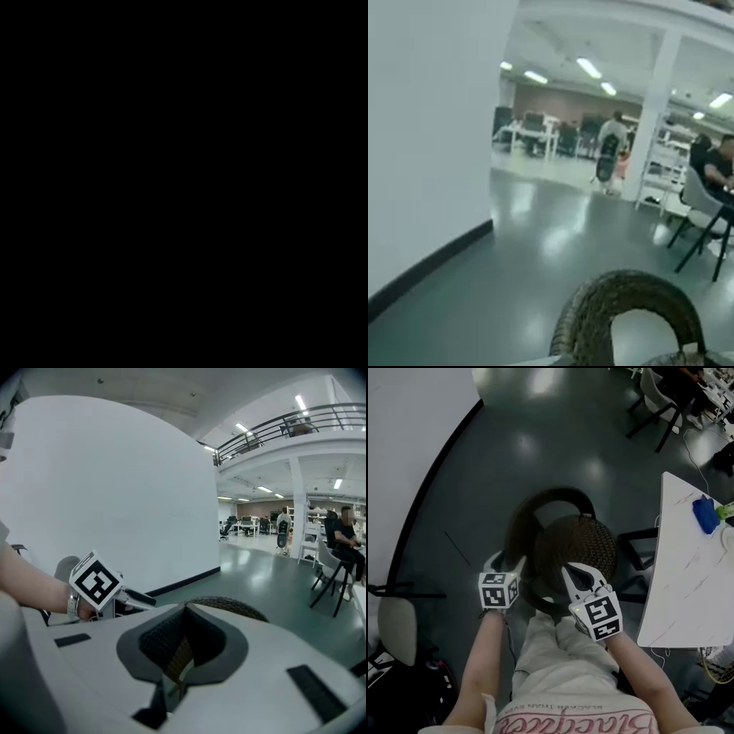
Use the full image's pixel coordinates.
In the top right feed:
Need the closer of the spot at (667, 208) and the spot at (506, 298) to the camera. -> Looks like the spot at (506, 298).
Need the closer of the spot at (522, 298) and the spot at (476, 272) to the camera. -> Looks like the spot at (522, 298).
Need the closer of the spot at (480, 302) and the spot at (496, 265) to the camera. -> Looks like the spot at (480, 302).
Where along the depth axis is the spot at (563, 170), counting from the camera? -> Close to 4.48 metres.
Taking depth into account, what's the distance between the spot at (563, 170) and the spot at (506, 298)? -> It comes to 3.55 metres.
